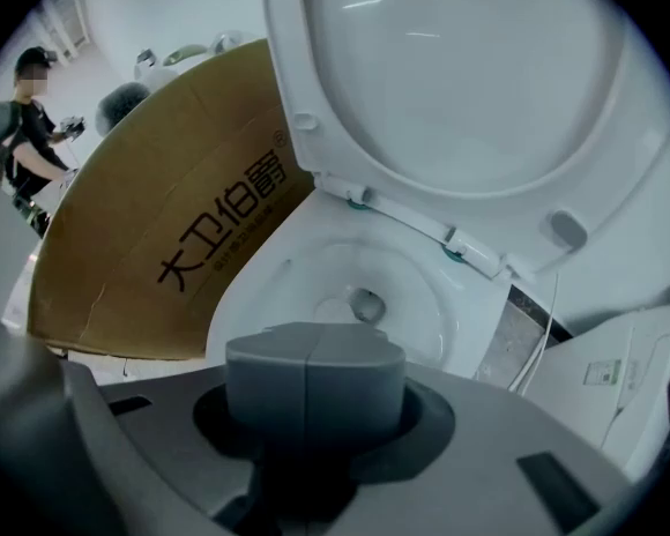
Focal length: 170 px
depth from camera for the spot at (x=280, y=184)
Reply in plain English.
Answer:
Maybe 34.6 cm.
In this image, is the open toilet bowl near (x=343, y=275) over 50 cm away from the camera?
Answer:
no
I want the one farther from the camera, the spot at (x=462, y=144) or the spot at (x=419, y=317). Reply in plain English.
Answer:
Looks like the spot at (x=419, y=317).
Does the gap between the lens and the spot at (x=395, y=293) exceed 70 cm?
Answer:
no
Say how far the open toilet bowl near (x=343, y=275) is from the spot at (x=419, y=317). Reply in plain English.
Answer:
The distance is about 17.3 cm.
